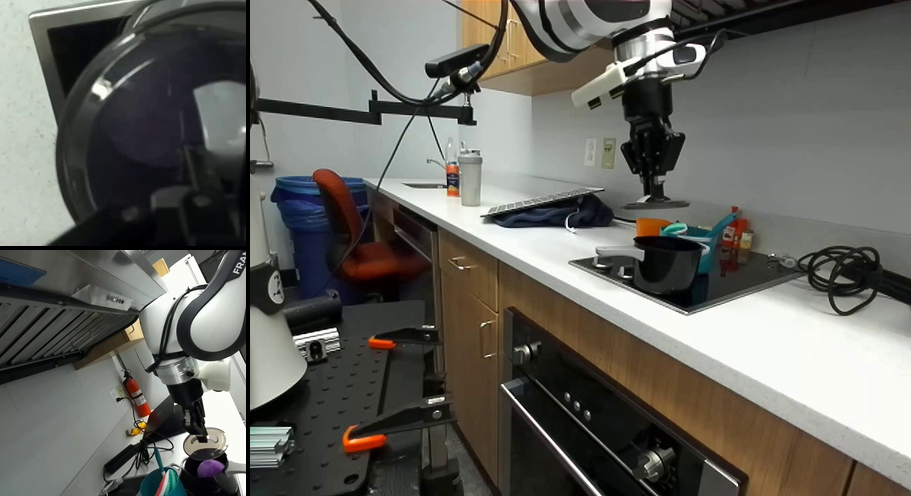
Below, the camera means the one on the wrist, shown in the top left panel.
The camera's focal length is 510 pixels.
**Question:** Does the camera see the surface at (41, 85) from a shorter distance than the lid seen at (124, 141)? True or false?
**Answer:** False.

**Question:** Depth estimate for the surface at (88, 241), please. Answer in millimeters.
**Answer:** 111 mm from the camera.

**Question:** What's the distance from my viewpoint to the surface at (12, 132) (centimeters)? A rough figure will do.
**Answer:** It's about 36 cm away.

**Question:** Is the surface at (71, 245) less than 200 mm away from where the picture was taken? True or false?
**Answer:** True.

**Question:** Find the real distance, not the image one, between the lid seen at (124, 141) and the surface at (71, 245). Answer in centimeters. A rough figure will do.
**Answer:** They're about 7 cm apart.

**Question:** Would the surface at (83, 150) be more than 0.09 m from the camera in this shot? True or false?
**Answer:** True.

